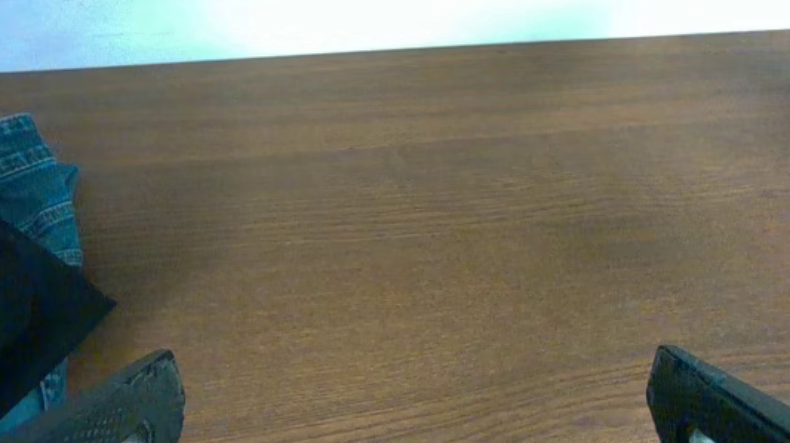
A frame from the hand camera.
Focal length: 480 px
Q1. Depth of the jeans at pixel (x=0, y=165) from the viewer, in inches?
A1. 14 inches.

Q2. Estimate the camera's range to the black garment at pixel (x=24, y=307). Give it in inches.
A2. 11 inches.

Q3. gripper to the jeans: go left or go right?
A3. Left.

